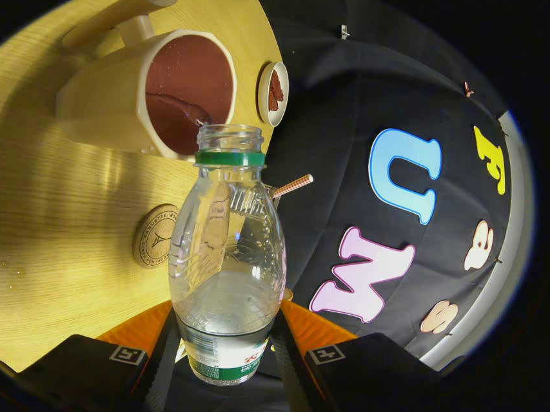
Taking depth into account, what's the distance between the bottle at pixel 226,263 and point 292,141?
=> 63.6 centimetres
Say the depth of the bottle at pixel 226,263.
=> 8.7 centimetres
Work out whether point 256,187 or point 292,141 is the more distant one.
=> Point 292,141
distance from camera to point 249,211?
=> 9.1 centimetres
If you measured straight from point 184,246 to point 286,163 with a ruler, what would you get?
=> 59.9 centimetres
